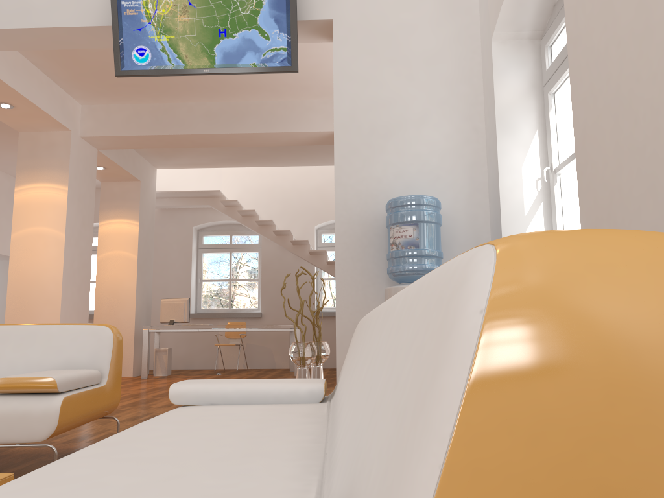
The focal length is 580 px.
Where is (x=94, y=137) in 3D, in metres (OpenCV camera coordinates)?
(-2.88, -1.36, 6.97)

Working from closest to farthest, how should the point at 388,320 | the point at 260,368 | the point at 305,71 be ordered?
the point at 388,320 < the point at 305,71 < the point at 260,368

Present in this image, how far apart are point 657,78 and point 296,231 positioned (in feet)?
29.6

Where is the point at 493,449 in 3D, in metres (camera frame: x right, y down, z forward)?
(0.08, 0.10, 0.29)

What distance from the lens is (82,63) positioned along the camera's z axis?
5.95 meters

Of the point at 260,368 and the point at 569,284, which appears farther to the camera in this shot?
the point at 260,368

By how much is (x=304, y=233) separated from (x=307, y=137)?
3.79 metres

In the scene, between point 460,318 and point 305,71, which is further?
point 305,71

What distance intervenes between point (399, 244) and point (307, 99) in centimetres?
369

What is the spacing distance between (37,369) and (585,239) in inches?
123

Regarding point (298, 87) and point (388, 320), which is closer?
point (388, 320)

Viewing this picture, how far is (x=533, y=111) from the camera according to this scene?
12.9 feet

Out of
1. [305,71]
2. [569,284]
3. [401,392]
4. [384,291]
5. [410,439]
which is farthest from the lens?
[305,71]

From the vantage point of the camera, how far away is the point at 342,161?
4255 millimetres

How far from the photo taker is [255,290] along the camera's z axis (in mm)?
12684

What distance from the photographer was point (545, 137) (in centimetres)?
391

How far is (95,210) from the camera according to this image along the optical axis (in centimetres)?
1091

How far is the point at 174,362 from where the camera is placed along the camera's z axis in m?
10.4

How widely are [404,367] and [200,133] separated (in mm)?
6808

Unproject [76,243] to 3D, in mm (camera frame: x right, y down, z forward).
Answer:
(-3039, -66, 6848)

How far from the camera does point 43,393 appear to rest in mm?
2449

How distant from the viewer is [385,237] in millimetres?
4161

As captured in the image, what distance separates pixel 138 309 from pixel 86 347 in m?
6.05
